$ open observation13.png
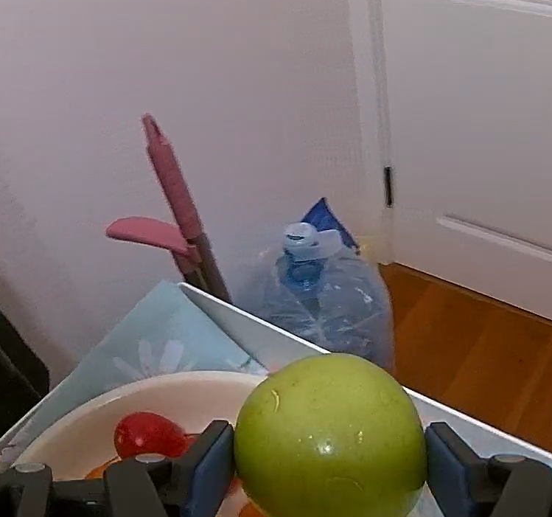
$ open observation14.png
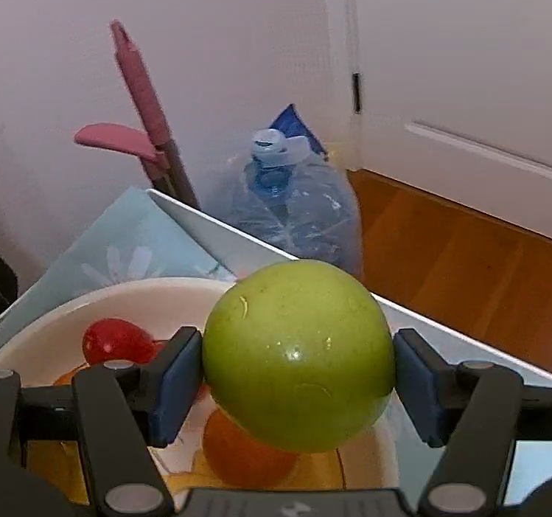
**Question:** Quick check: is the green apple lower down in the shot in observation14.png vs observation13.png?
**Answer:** no

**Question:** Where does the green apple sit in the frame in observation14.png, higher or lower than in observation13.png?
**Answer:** higher

